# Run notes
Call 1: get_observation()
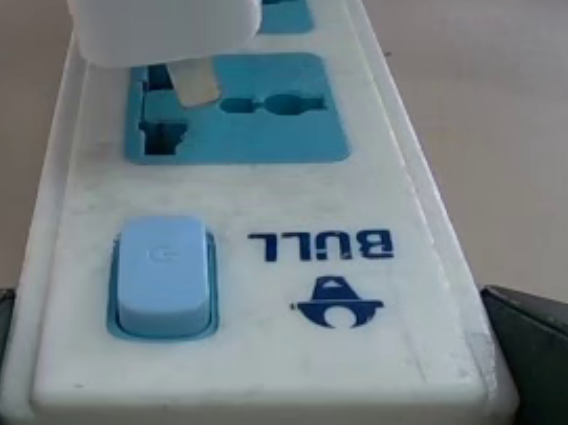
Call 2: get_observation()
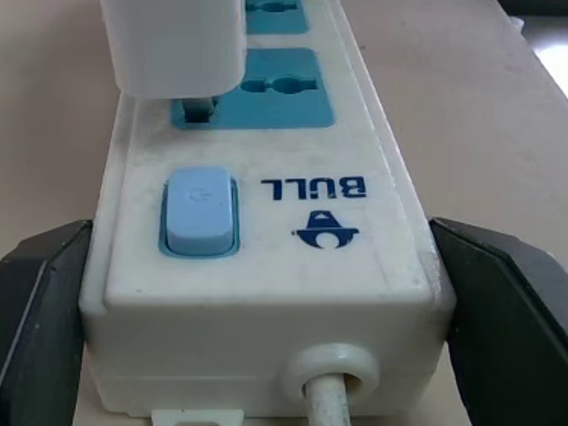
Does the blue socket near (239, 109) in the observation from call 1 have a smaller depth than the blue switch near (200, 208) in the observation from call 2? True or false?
False.
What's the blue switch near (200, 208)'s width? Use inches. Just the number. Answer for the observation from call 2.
0.5
